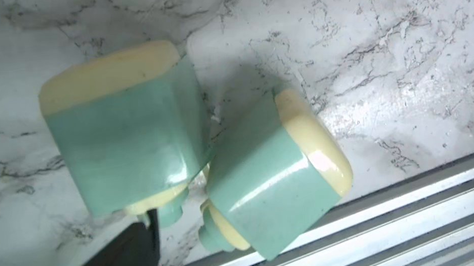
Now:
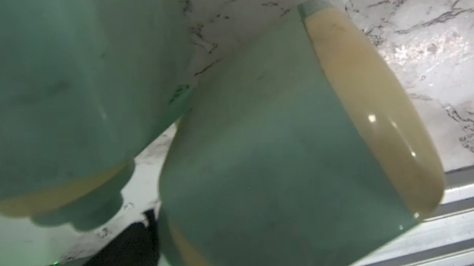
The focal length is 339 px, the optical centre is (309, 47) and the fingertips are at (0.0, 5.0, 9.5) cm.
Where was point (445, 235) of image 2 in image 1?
[396, 235]
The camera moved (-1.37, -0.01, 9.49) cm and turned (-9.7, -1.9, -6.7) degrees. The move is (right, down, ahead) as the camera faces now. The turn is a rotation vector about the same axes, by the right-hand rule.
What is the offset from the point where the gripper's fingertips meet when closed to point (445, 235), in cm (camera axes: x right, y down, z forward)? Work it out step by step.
Same point in image 1: (396, 235)
Lens distortion: small
Without the rotation = (396, 235) rotated by (9.7, 1.9, 6.7) degrees = (383, 176)
Disparity in x = 383 - 445 = -62 px
Pixels from centre = 383 - 309 = 74 px
Depth = (focal length · move right - pixels from centre · move ahead) / disparity = (339 · (-1.37) - 74 · 9.49) / (-62) = (-464.43 - 702.26) / (-62) = -1166.69 / (-62) = 18.8 cm
Right of the camera ≈ 7.6 cm
Down from the camera ≈ 9.7 cm
From the fingertips = (right, down, depth) - fingertips = (7.6, 9.7, 18.8) - (0.0, 5.0, 9.5) = (7.6, 4.7, 9.3) cm
Between the fingers? no
